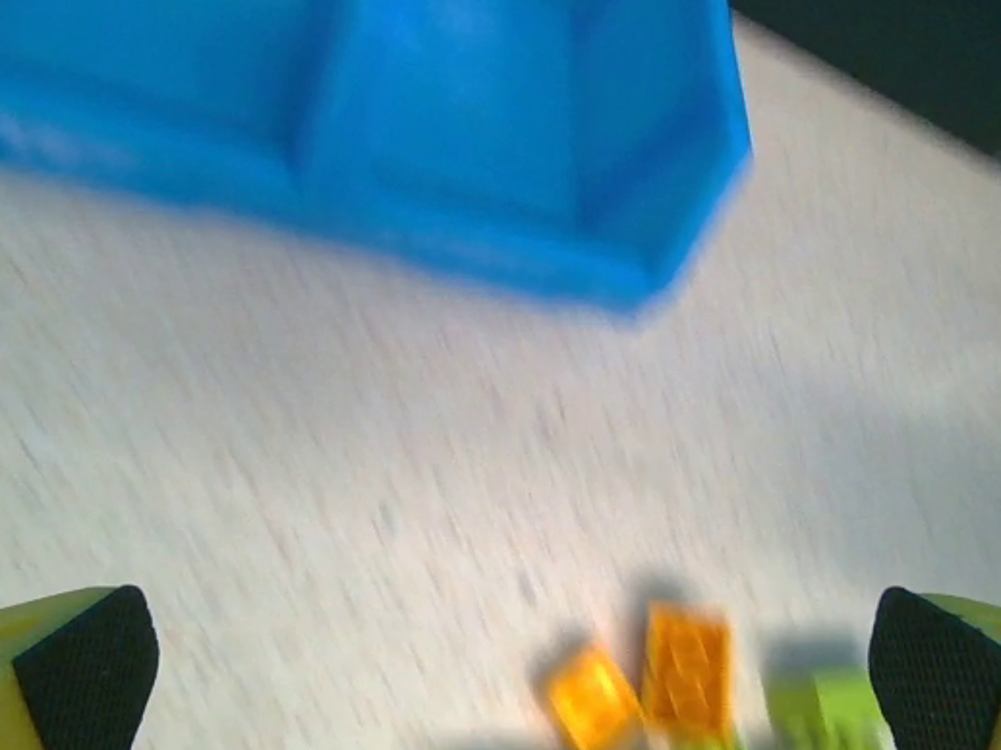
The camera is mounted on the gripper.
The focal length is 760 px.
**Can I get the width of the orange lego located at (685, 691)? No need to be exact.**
3 centimeters

